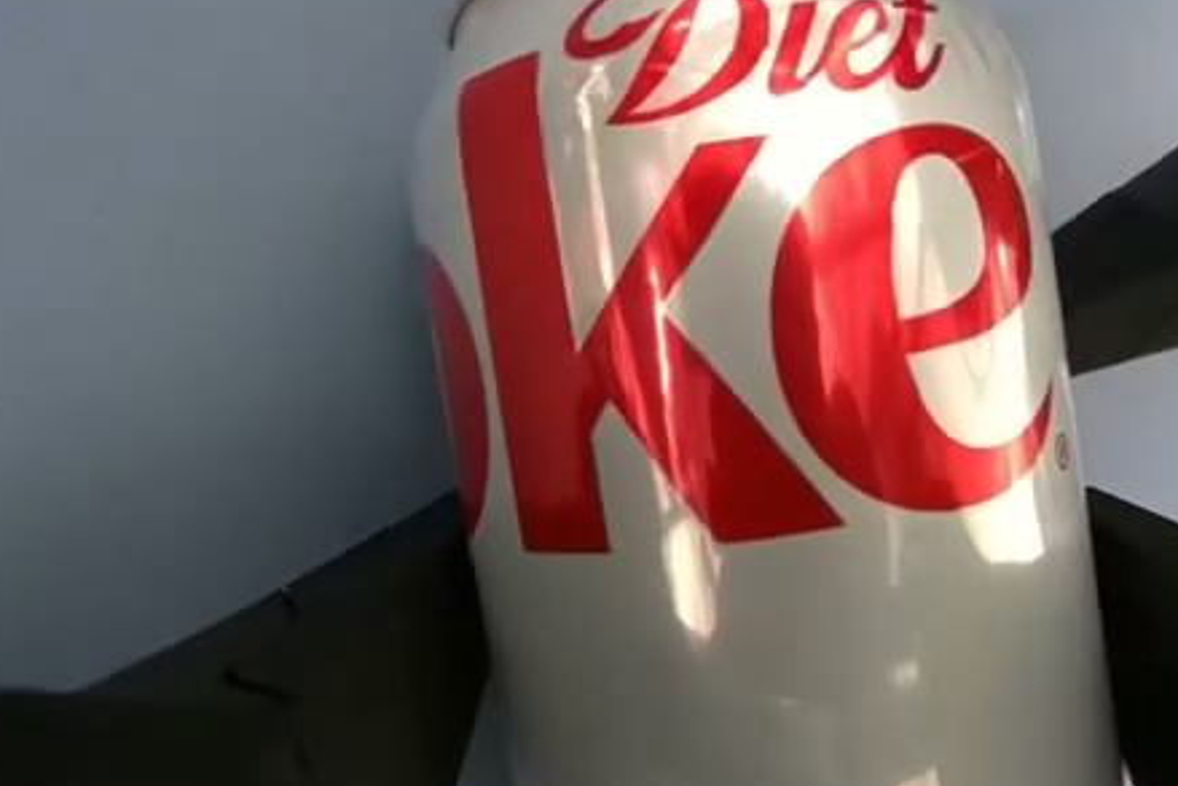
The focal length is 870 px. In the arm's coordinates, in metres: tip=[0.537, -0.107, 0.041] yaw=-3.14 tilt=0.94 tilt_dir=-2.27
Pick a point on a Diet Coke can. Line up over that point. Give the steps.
Diet Coke can: pixel (733, 232)
Going straight down, the gripper lands at: (777, 521)
Error right in the picture: about -0.035 m
Error up in the picture: about 0.017 m
Picture right, in the arm's axes = (cos(yaw), sin(yaw)) = (cos(-3.14), sin(-3.14)) = (-1.000, -0.002)
Picture up, in the arm's axes = (-sin(yaw), cos(yaw)) = (0.002, -1.000)
Move = error right * picture right + error up * picture up = -0.035 * (-1.000, -0.002) + 0.017 * (0.002, -1.000) = (0.035, -0.017) m
Target = tip + move = (0.537, -0.107) + (0.035, -0.017) = (0.572, -0.124) m
Length of the move = sqrt(0.035^2 + (-0.017)^2) = 0.039 m
Lined up before moving (within 0.02 m)? 0.039 >= 0.02, so no
